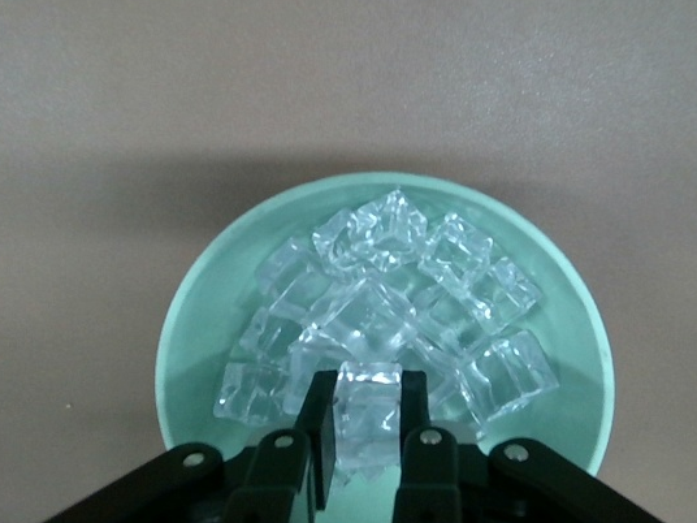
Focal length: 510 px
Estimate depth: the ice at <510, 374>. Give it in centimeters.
16.9

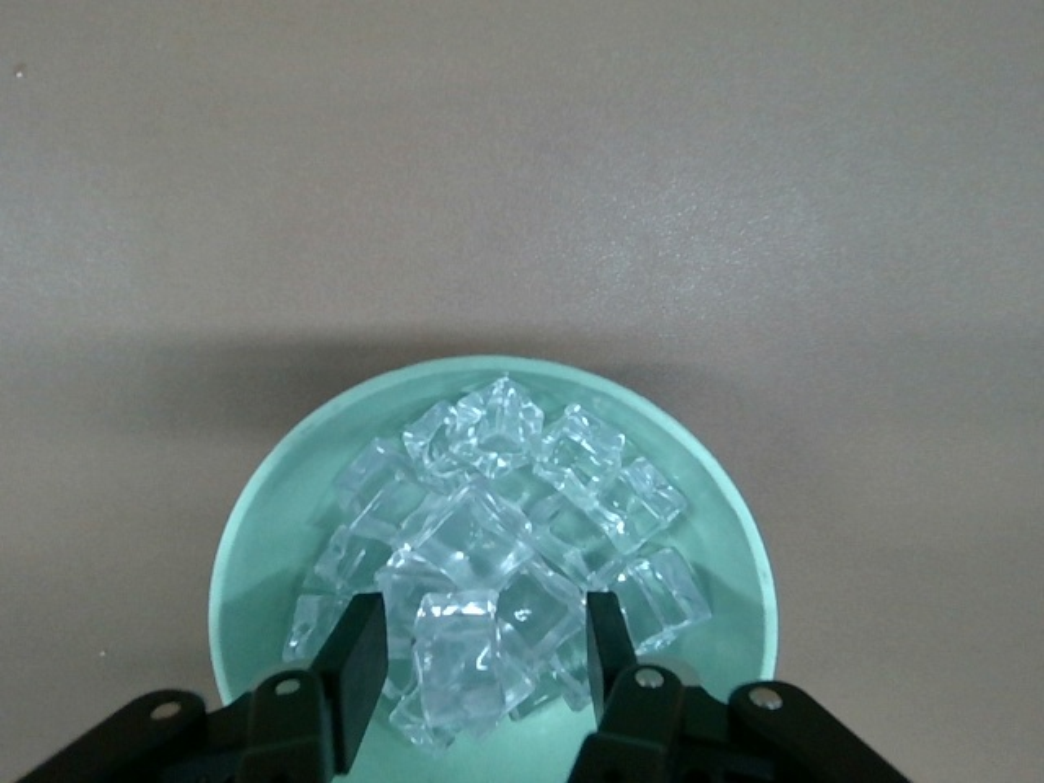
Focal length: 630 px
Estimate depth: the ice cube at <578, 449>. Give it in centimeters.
16.7

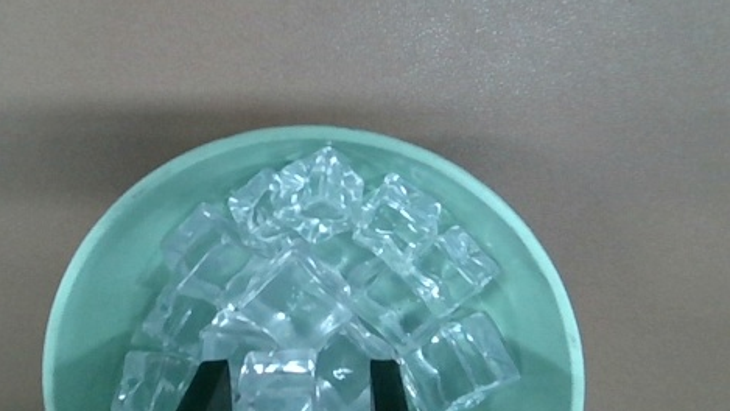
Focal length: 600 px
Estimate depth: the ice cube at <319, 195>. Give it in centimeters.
16.5

